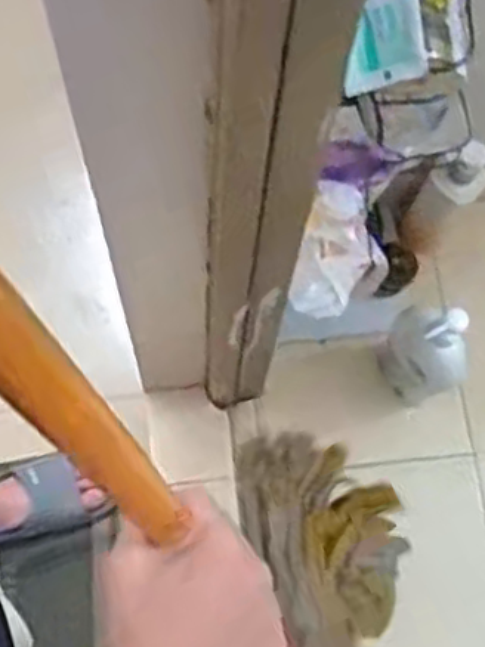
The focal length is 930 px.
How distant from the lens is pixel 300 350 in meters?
1.366

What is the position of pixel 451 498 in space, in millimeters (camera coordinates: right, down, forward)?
(293, 246, 1319)

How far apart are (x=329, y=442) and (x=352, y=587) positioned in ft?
0.657

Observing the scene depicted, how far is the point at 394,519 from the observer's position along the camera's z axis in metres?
1.304

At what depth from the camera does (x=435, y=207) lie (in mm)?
1398

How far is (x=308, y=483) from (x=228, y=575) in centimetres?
84.7

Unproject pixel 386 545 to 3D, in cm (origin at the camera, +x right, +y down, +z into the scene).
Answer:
(19.8, 30.7, 129.4)

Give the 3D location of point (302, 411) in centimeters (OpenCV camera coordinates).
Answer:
(8.6, 12.7, 134.3)

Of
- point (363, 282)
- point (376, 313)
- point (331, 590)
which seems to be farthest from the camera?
point (376, 313)

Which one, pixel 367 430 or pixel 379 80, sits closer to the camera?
pixel 379 80

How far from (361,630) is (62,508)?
464 mm

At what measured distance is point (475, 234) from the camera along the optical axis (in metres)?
1.404

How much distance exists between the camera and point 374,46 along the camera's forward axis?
0.614 metres

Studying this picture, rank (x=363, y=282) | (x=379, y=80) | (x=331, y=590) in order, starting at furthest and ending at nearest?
(x=331, y=590) > (x=363, y=282) > (x=379, y=80)

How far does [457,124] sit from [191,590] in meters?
0.804

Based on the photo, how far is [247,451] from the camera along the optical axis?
1316 millimetres

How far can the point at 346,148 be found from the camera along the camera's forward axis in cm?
101.7

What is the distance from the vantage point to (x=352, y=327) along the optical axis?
4.526 ft

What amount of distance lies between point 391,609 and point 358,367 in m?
0.337

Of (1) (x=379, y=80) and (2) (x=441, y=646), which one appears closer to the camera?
(1) (x=379, y=80)

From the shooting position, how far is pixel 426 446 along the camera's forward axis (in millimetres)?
1338

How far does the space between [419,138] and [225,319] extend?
0.329 meters

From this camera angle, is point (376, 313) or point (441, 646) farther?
point (376, 313)
